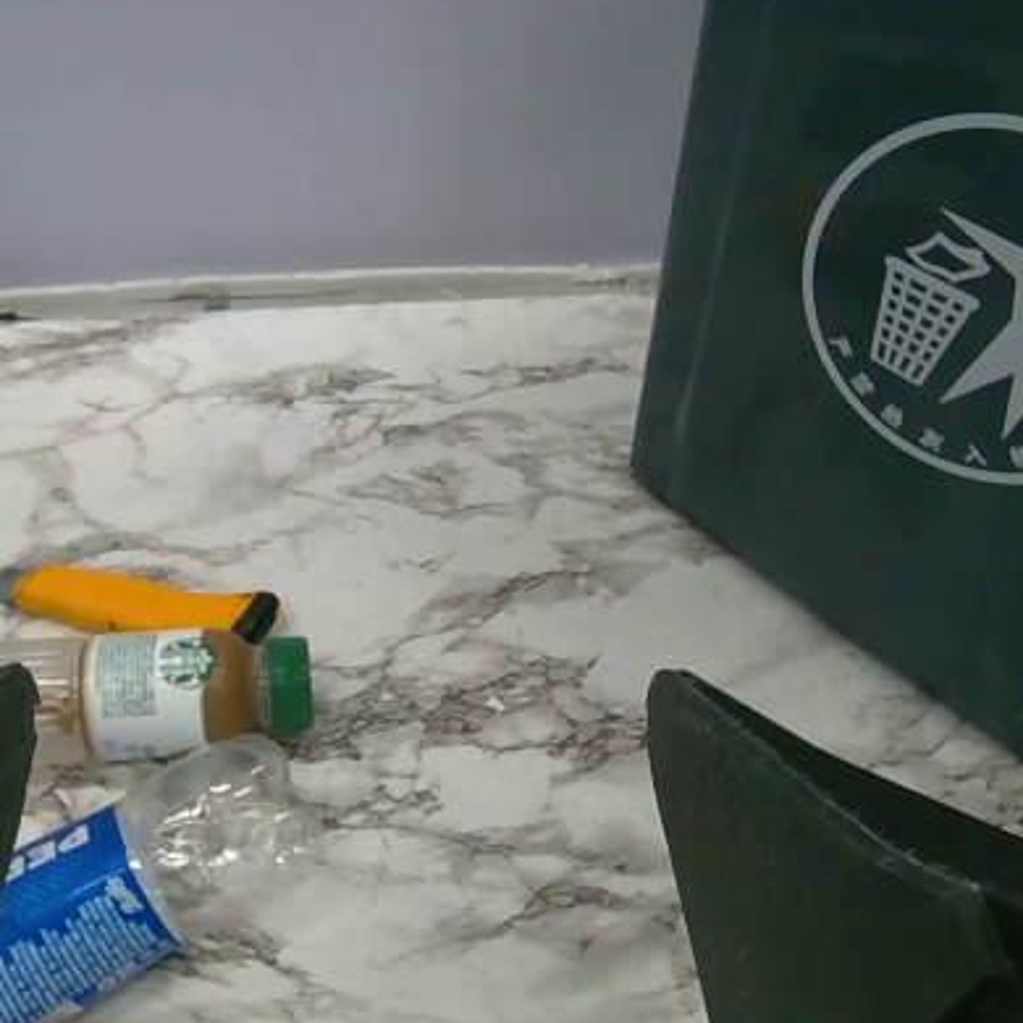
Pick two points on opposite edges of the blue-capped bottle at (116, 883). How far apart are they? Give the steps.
Physical span ≈ 5.7 cm
Endpoints: (80, 820), (159, 959)
Span in the image = √((159 - 80)² + (959 - 820)²) = 160 px
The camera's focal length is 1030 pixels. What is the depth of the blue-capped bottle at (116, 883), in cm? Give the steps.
Depth = focal length × physical span / span in the image = 1030 × 5.7 / 160 = 36.7 cm
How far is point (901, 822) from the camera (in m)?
0.09
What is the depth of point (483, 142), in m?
0.64
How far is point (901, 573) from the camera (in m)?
0.43
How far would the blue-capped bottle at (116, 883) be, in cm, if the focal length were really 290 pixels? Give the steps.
Depth = focal length × physical span / span in the image = 290 × 5.7 / 160 = 10.3 cm
